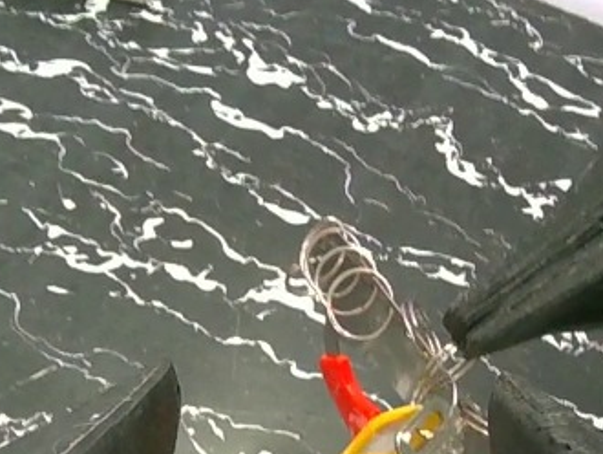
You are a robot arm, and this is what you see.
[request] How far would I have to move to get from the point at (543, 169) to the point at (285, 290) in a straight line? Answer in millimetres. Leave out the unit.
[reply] 208
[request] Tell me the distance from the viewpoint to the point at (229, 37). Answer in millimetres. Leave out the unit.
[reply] 529
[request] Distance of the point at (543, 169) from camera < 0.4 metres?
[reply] no
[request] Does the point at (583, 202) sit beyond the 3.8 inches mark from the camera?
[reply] yes
